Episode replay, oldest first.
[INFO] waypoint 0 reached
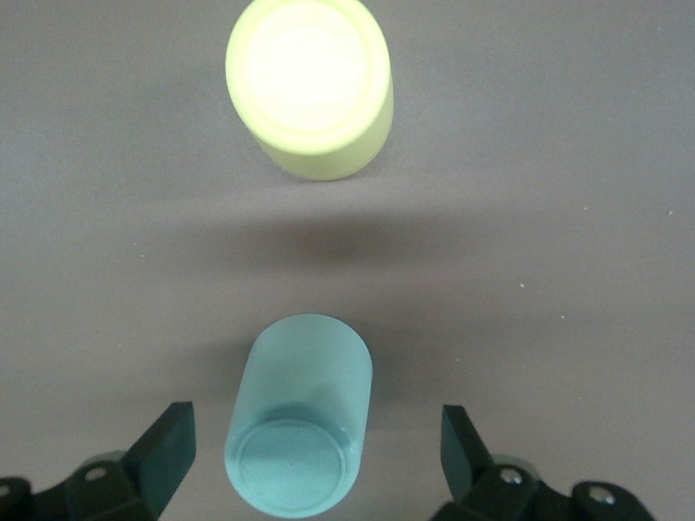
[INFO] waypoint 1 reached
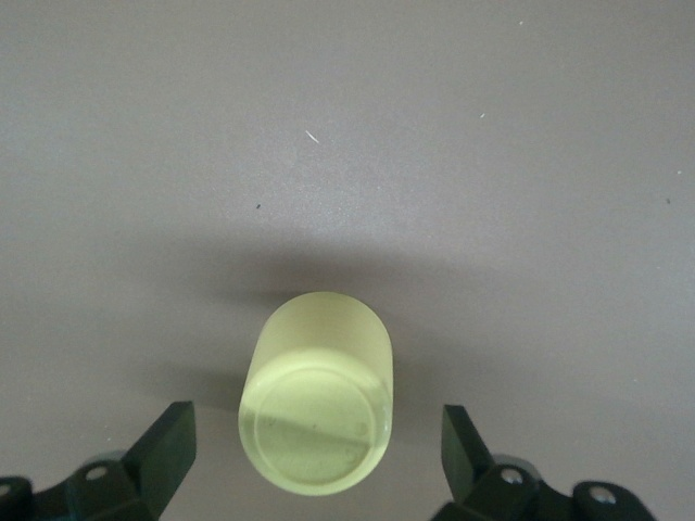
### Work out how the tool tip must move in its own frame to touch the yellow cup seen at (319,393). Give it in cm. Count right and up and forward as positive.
(0.0, 1.5, -1.4)

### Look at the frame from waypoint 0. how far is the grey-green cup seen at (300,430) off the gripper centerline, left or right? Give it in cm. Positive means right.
-0.9

